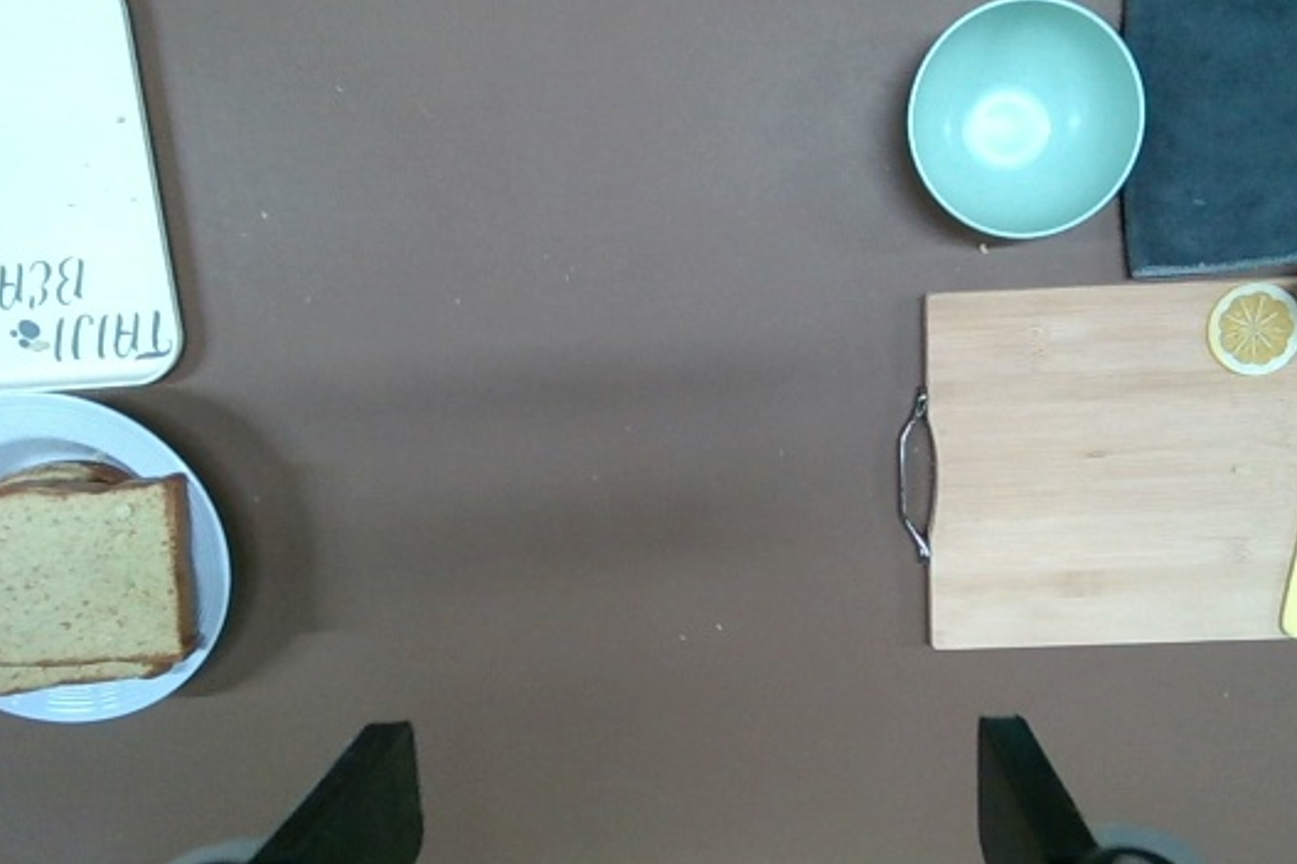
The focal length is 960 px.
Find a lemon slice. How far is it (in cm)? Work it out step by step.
Pixel: (1258, 321)
Edge pixels: (1256, 284), (1256, 375)
Span in the image = 375 - 284 = 91 px
Real span ≈ 5.7 cm
Depth = focal length · real span / span in the image = 960 · 5.7 / 91 = 60.1 cm
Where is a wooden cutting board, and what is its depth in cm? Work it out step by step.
Pixel: (1121, 476)
Edge pixels: (1184, 281), (1193, 638)
Span in the image = √((1193 - 1184)² + (638 - 281)²) = 357 px
Real span ≈ 23.6 cm
Depth = focal length · real span / span in the image = 960 · 23.6 / 357 = 63.5 cm
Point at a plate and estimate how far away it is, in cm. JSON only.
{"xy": [23, 432], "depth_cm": 61.3}
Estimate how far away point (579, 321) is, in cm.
61.5
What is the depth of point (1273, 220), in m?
0.589
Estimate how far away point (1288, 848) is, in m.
0.659
